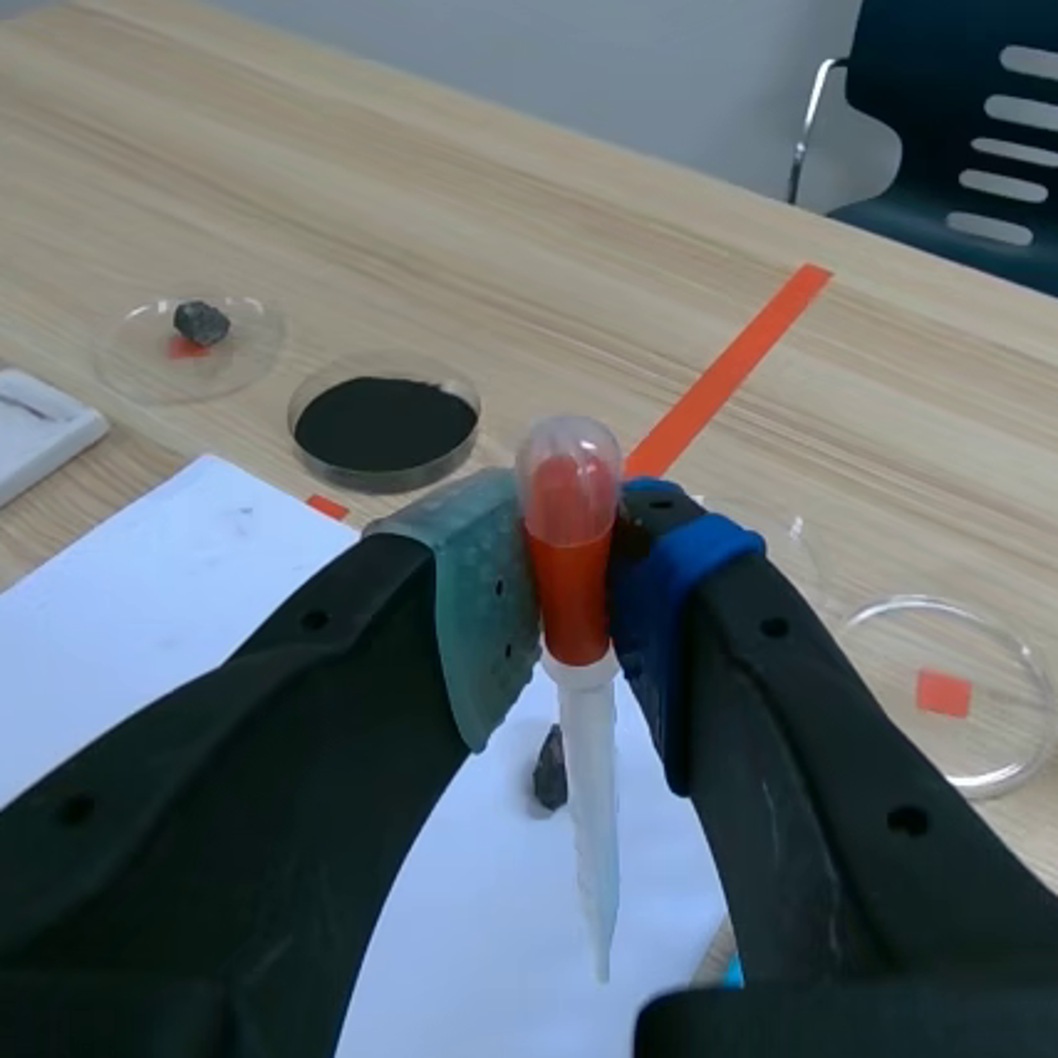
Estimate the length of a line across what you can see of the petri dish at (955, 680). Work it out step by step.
Actual span ~ 9.1 cm
Edge pixels: (883, 601), (1040, 766)
Apparent span = sqrt((1040 - 883)**2 + (766 - 601)**2) = 228 px
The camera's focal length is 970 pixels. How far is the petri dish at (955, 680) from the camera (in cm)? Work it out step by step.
Depth = focal length * actual span / apparent span = 970 * 9.1 / 228 = 38.7 cm
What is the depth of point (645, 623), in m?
0.105
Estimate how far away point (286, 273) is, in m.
0.549
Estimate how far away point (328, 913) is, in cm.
8.3
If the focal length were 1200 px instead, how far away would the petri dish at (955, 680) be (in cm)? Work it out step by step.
Depth = focal length * actual span / apparent span = 1200 * 9.1 / 228 = 47.9 cm
